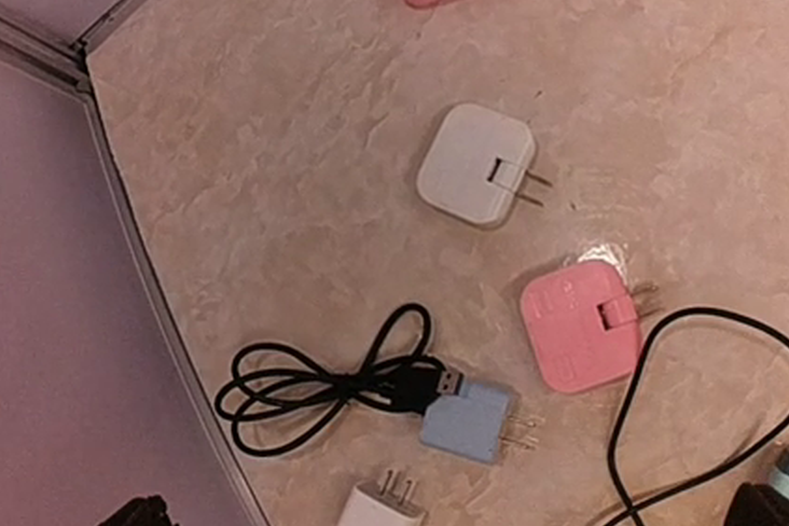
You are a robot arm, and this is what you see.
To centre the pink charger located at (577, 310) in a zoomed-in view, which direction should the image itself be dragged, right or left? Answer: Left
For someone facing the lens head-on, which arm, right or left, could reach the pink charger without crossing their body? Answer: Left
